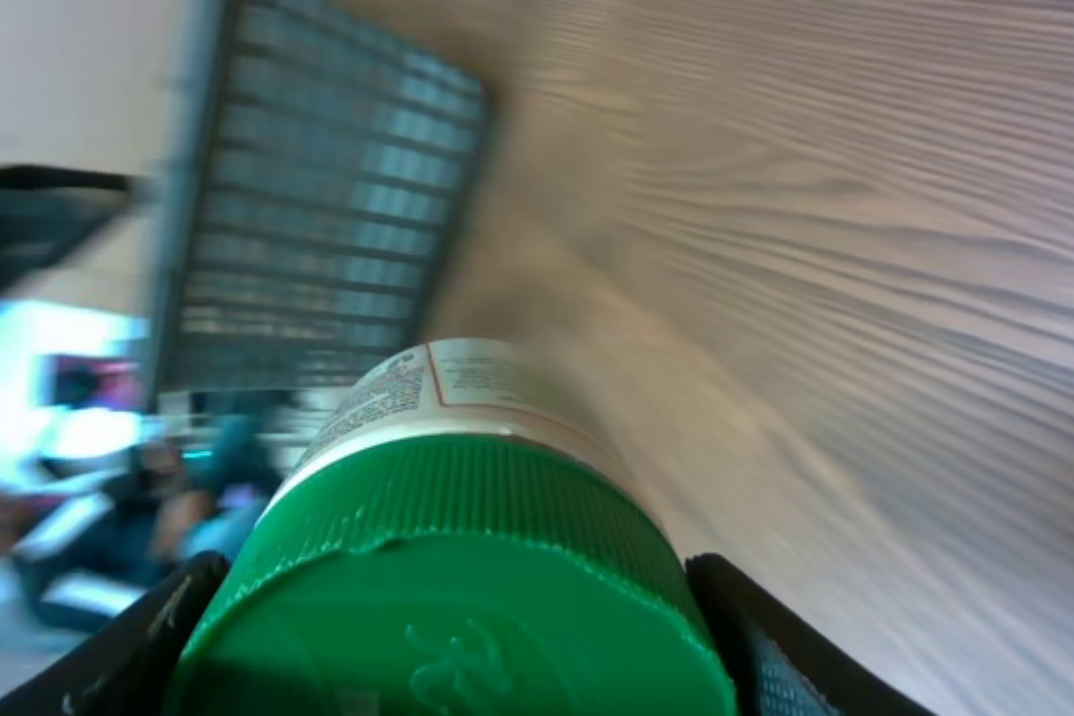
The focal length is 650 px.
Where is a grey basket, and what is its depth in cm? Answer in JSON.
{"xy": [335, 136], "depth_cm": 53.5}
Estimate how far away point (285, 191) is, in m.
0.544
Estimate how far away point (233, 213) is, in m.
0.533
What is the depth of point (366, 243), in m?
0.607
